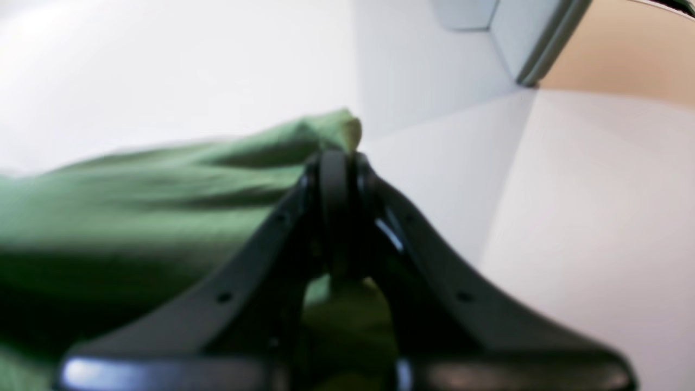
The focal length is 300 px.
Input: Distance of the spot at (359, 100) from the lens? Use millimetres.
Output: Roughly 304 mm.
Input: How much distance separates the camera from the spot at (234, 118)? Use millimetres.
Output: Its depth is about 293 mm.
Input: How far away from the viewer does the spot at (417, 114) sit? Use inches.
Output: The camera is 11.6 in from the spot at (417, 114).
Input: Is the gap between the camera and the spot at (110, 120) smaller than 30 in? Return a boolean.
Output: true
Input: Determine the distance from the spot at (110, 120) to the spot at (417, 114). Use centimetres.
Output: They're about 30.4 cm apart.
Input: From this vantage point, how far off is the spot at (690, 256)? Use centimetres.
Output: Roughly 22.0 cm from the viewpoint.
